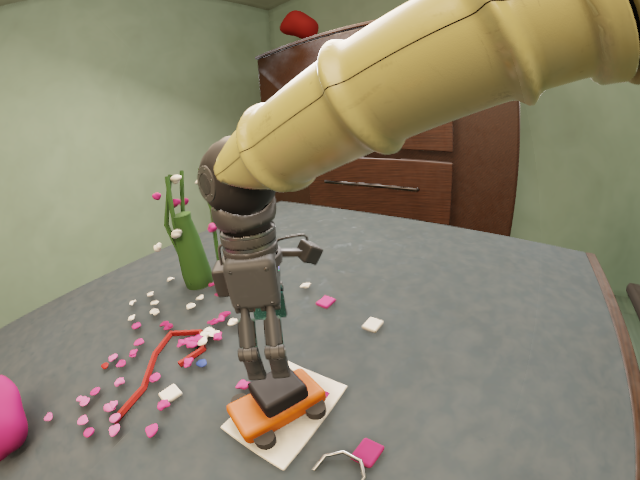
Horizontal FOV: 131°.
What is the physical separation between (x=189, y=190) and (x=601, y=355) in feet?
9.116

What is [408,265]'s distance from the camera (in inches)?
34.43

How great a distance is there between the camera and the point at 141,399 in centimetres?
42.8

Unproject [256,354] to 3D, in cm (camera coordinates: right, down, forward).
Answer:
(-6.8, 12.3, 28.0)

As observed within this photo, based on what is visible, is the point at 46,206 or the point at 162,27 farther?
the point at 162,27

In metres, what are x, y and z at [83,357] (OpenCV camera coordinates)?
(-0.629, 0.313, 0.513)

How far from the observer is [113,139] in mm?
1670

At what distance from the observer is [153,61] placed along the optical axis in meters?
1.731

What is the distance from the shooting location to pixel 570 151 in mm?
1397

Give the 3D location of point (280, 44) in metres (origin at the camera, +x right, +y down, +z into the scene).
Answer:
(-0.437, -2.163, 2.567)

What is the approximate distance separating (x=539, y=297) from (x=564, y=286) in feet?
0.457

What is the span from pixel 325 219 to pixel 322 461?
3.676 ft

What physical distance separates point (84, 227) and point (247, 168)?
7.358ft

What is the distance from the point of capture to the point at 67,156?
139.6 cm

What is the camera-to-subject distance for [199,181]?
10.18 inches

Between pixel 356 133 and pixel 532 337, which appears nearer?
pixel 356 133

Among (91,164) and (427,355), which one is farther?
(91,164)

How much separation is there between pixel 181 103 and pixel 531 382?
276.5cm

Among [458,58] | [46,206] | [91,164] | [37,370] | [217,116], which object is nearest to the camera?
[458,58]

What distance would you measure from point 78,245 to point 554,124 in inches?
143.93

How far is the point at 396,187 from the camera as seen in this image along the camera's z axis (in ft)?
5.242

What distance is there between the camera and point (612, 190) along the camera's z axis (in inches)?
48.97

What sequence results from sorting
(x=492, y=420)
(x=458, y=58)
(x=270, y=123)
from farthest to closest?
(x=492, y=420) → (x=270, y=123) → (x=458, y=58)
